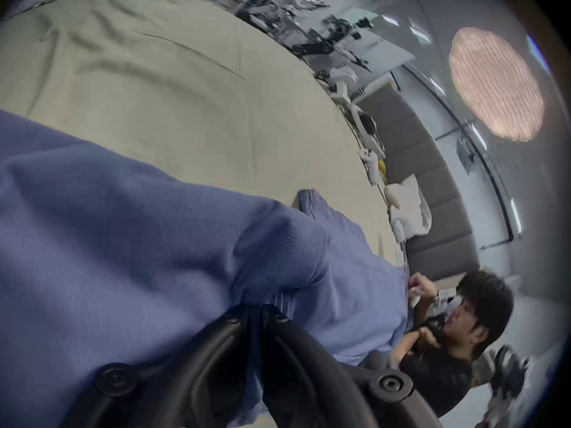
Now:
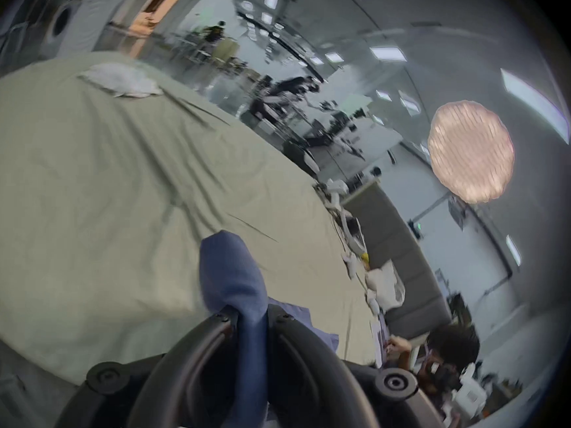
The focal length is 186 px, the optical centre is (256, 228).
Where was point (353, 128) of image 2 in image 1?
[357, 36]
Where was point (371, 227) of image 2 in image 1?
[386, 132]
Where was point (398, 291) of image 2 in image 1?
[423, 215]
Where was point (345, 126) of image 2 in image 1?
[348, 34]
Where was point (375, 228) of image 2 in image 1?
[392, 134]
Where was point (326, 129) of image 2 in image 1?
[325, 37]
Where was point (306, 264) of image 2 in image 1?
[312, 139]
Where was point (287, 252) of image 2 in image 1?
[272, 106]
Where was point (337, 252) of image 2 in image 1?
[352, 147]
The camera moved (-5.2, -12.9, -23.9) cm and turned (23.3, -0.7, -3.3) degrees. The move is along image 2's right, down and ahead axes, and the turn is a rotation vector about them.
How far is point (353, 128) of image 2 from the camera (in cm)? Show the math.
In image 1: (357, 36)
Lens distortion: too large to triangulate
Depth by eye ≈ 223.1 cm
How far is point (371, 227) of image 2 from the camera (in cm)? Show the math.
In image 1: (386, 132)
Lens distortion: too large to triangulate
Depth by eye ≈ 112.0 cm
